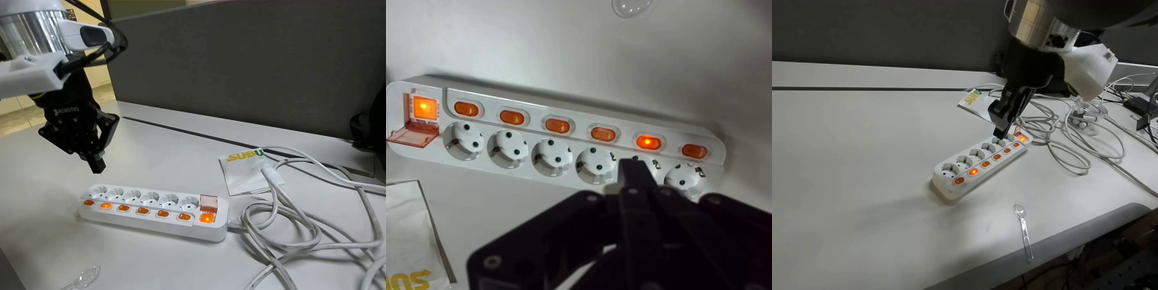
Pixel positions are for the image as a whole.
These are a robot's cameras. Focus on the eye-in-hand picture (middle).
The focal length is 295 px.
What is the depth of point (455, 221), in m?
0.36
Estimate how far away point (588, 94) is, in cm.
29.2
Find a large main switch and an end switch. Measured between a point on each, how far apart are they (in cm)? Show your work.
Large main switch: pixel (425, 107), depth ≈ 27.3 cm
End switch: pixel (694, 150), depth ≈ 27.2 cm
Difference across the image ≈ 25.1 cm
Depth difference = 27.3 - 27.2 = 0.1 cm
Total distance = √(difference across the image² + depth difference²) = √(25.1² + 0.1²) = 25.1 cm
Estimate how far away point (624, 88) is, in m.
0.29
